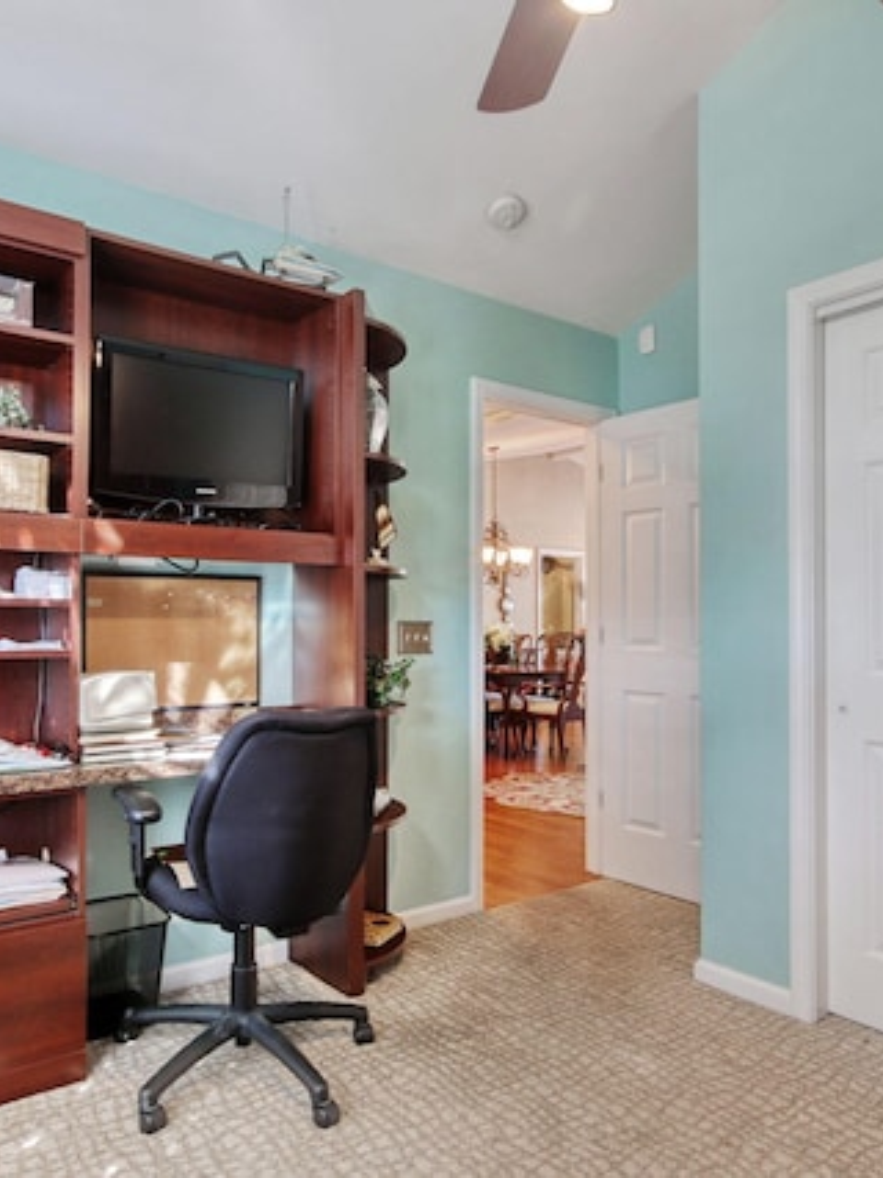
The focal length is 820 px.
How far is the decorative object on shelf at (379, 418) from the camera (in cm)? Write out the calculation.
Opposite edges: (376, 376), (378, 453)
Actual span ~ 28.1 cm
Apparent span = sqrt((378 - 376)**2 + (453 - 376)**2) = 77 px
Depth = focal length * actual span / apparent span = 820 * 28.1 / 77 = 299.2 cm
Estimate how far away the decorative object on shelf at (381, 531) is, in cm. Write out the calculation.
Opposite edges: (387, 501), (379, 563)
Actual span ~ 23.5 cm
Apparent span = sqrt((387 - 379)**2 + (563 - 501)**2) = 63 px
Depth = focal length * actual span / apparent span = 820 * 23.5 / 63 = 305.9 cm
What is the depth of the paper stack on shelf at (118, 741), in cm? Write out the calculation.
Opposite edges: (80, 749), (166, 739)
Actual span ~ 24.5 cm
Apparent span = sqrt((166 - 80)**2 + (749 - 739)**2) = 87 px
Depth = focal length * actual span / apparent span = 820 * 24.5 / 87 = 230.9 cm
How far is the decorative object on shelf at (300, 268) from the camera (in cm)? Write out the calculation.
Opposite edges: (266, 256), (341, 280)
Actual span ~ 26.3 cm
Apparent span = sqrt((341 - 266)**2 + (280 - 256)**2) = 79 px
Depth = focal length * actual span / apparent span = 820 * 26.3 / 79 = 273.0 cm
